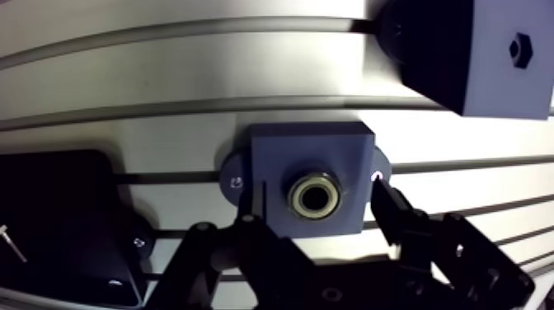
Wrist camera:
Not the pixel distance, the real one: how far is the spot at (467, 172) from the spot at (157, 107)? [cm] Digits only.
24.7
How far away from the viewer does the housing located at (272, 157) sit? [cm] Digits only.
18.6
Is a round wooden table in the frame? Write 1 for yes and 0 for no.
0
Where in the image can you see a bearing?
(312, 195)
